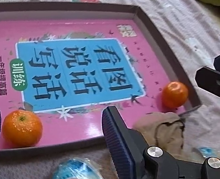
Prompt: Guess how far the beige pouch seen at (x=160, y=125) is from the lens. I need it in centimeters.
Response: 21.2 cm or so.

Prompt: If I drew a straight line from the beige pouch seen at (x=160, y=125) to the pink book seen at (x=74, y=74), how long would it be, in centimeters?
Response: It comes to 13.5 cm.

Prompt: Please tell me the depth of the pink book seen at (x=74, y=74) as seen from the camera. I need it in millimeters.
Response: Somewhere near 282 mm.

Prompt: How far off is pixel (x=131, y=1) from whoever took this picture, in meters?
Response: I'd estimate 0.457 m.

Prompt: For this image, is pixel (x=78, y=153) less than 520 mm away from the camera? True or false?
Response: True

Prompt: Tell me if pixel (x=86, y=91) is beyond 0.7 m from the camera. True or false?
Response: False

